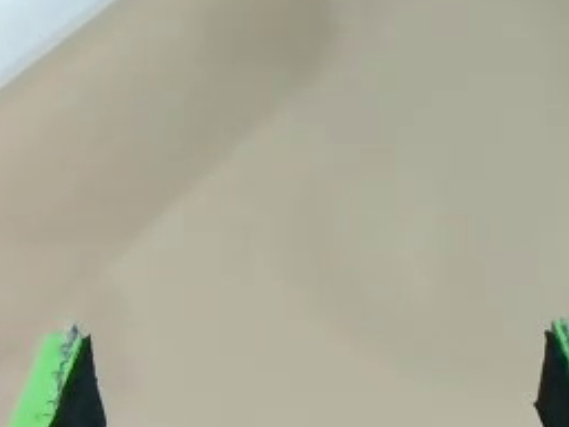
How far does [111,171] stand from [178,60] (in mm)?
76

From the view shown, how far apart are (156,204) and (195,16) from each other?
11.8cm

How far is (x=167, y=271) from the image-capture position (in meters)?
0.40

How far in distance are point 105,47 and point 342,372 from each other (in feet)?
0.71

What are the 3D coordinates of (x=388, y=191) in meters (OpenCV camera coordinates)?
(0.057, -0.012, 0.440)

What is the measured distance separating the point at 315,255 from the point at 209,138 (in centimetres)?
8.5

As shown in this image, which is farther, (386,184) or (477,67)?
(477,67)

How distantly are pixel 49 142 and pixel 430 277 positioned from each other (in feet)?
0.70

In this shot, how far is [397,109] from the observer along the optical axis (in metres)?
0.46

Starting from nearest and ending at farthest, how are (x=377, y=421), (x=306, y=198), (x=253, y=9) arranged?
(x=377, y=421) < (x=306, y=198) < (x=253, y=9)

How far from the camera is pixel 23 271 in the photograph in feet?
1.26

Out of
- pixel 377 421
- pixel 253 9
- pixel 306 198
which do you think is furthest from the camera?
pixel 253 9

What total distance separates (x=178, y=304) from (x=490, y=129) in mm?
213

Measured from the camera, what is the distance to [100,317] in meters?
0.38

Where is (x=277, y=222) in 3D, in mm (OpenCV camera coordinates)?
(-4, 5, 421)

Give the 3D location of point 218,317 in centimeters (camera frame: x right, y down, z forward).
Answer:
(-3.3, 5.2, 39.7)

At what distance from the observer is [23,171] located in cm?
40.0

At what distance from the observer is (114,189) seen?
408 millimetres

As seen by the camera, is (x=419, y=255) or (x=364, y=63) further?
(x=364, y=63)

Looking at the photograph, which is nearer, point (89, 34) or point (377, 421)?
point (377, 421)

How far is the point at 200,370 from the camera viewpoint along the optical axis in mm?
387

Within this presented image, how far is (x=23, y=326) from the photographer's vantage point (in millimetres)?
374

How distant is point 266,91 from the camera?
1.460 ft
